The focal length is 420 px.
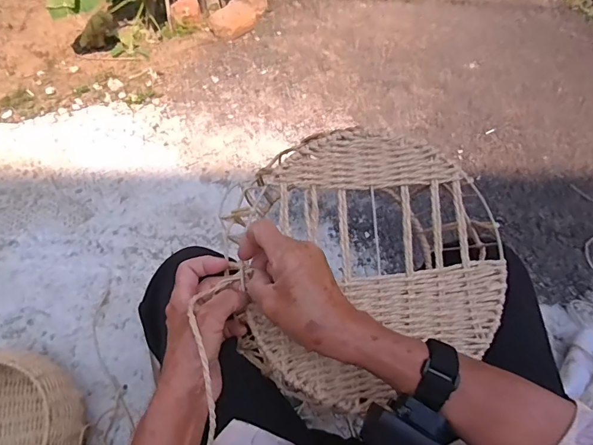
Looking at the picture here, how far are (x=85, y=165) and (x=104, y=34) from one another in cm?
68.8

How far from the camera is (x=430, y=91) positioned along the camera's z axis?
172.5cm

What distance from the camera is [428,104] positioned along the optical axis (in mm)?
1681

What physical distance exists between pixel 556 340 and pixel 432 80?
3.683 feet

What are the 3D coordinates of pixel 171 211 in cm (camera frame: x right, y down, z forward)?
(-34.8, -3.0, 113.9)

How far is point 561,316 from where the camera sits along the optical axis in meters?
1.115

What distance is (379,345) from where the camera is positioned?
33.6 centimetres

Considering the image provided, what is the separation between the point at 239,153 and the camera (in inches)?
51.72

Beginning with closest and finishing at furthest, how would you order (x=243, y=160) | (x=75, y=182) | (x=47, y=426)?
(x=47, y=426) → (x=75, y=182) → (x=243, y=160)

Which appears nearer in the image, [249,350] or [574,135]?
[249,350]

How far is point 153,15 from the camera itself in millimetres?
1640

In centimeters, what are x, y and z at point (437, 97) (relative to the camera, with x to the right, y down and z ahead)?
(55.6, -49.6, 171.0)

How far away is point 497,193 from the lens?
1.385 meters

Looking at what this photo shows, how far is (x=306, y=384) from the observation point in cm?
40.7

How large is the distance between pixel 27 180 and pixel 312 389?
3.634 feet

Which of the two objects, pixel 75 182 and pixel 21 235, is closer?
pixel 21 235

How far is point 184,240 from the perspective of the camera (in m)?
1.083

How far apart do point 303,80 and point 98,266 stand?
1.057m

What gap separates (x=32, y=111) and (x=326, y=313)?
1.420 m

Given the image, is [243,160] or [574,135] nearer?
[243,160]

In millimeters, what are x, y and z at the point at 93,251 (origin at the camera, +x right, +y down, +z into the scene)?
(-509, 72, 1017)

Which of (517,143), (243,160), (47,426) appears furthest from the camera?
(517,143)

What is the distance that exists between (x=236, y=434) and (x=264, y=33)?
5.809ft
